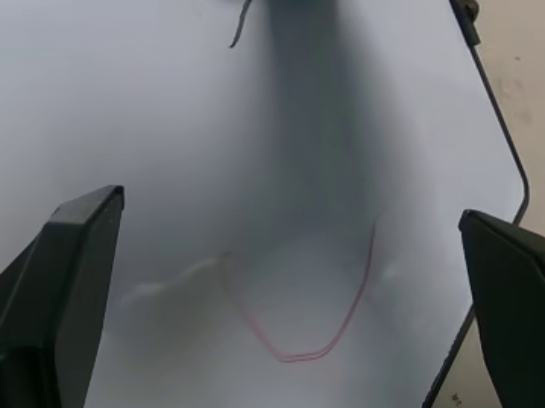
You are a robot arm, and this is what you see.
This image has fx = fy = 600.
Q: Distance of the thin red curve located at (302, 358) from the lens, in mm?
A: Approximately 188 millimetres
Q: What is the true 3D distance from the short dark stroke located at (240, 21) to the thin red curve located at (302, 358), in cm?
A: Approximately 10.4 centimetres
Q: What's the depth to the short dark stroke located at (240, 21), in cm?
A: Approximately 17.7 centimetres
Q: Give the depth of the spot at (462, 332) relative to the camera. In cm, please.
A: Approximately 26.0 centimetres
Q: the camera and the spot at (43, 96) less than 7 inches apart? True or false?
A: True
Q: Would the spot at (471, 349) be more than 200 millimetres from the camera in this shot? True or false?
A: True
